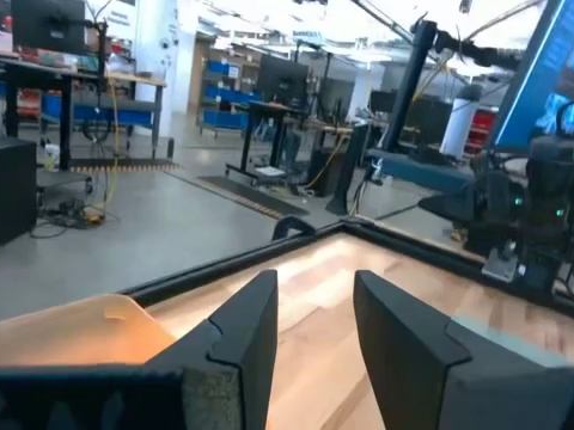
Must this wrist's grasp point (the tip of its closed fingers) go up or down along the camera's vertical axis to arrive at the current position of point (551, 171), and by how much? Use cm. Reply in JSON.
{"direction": "up", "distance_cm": 8.2}

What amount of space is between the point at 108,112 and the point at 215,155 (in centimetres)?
211.4

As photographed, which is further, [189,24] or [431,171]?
[189,24]

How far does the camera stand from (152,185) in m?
3.849

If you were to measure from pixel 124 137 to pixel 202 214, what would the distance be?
2075mm

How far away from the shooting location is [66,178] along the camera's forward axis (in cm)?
313.1

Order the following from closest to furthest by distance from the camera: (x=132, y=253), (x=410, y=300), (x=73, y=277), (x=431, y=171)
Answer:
(x=410, y=300) < (x=431, y=171) < (x=73, y=277) < (x=132, y=253)

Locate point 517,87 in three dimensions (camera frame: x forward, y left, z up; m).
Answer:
(0.852, -0.505, 0.279)

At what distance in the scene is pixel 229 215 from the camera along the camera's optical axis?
11.349 feet

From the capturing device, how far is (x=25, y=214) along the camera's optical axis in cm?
234.0

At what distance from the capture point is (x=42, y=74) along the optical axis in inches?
110.40

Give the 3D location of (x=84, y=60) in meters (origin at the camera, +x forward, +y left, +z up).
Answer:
(3.088, 1.634, 1.248)

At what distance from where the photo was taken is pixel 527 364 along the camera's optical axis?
0.061 metres

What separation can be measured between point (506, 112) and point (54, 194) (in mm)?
3208

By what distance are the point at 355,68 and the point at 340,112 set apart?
0.701 m

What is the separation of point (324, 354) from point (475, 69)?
1105mm

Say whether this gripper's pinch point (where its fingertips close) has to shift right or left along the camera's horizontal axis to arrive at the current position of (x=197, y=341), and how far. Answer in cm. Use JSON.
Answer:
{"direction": "left", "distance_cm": 2.4}

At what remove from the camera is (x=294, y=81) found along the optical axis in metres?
4.689

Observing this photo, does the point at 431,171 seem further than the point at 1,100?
No

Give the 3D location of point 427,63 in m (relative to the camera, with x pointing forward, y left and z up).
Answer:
(1.185, -0.428, 0.461)

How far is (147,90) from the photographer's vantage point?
16.261 feet

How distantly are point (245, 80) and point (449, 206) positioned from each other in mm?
5773

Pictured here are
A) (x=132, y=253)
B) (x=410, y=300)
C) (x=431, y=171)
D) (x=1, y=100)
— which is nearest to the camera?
(x=410, y=300)

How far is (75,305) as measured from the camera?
0.965 feet

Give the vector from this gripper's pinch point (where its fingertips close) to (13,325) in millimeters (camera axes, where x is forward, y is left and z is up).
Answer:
(154, 199, -57)

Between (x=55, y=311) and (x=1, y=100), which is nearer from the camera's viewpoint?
(x=55, y=311)

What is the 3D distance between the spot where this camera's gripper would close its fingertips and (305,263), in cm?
52.4
